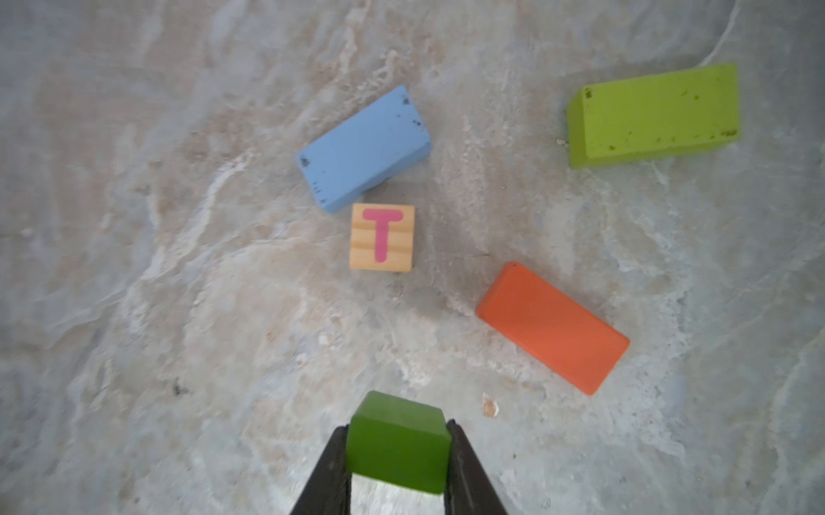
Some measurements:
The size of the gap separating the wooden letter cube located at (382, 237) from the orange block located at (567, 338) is 0.036 meters.
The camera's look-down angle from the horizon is 86 degrees.
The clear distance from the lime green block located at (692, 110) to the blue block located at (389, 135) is 0.065 meters.
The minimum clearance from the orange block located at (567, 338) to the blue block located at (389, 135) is 0.061 meters.
